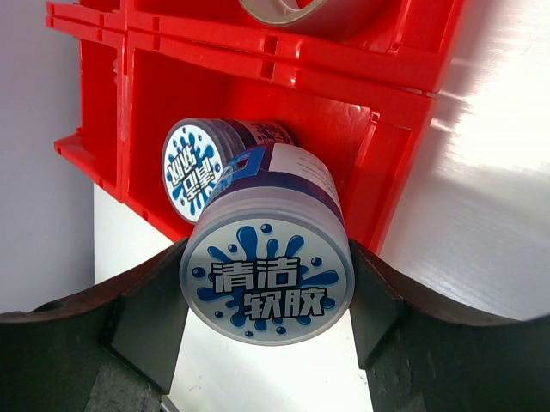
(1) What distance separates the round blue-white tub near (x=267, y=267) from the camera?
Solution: 115 mm
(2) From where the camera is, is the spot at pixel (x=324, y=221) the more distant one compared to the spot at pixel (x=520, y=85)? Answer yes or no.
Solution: no
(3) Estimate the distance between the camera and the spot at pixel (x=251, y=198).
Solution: 114 mm
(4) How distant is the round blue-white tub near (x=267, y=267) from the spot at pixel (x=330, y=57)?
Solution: 85 mm
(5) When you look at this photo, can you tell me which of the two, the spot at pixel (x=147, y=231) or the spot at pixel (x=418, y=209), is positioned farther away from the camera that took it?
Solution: the spot at pixel (x=147, y=231)
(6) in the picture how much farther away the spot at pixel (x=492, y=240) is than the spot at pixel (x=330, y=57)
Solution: 35 mm
